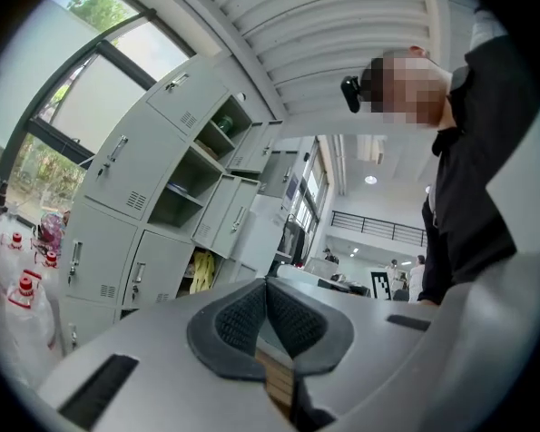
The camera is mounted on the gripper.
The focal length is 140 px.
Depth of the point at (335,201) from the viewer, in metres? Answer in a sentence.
Measured from the camera, the point at (335,201) is 6.466 m away.
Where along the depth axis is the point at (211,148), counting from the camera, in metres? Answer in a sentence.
Seen from the camera, the point at (211,148) lies at a depth of 0.913 m.
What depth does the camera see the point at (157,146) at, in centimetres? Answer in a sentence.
The camera is separated from the point at (157,146) by 45.3 cm.
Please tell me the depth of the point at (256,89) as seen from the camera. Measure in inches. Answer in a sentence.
The range from the camera to the point at (256,89) is 53.9 in.
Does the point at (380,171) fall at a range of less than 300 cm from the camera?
no
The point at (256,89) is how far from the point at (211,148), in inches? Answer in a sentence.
The distance separating the point at (211,148) and the point at (256,89) is roughly 48.7 in.
